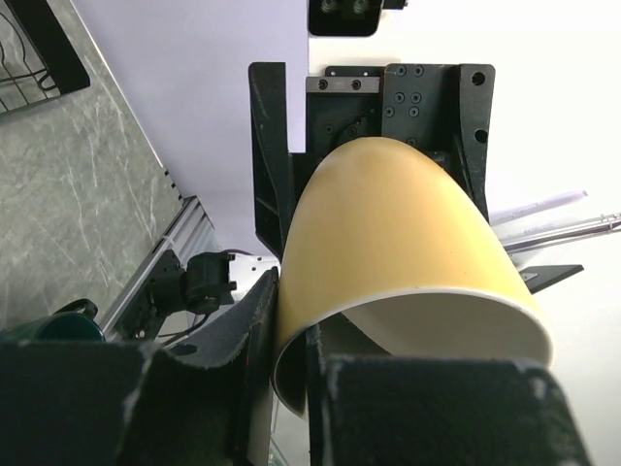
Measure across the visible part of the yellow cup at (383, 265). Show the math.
Real size ≈ 6.5 cm
Edge pixels: (279, 287), (499, 242)
Apparent size = sqrt((499 - 279)^2 + (287 - 242)^2) = 225 px
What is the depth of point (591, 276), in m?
0.90
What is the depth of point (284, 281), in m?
0.12
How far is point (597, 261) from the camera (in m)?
0.88
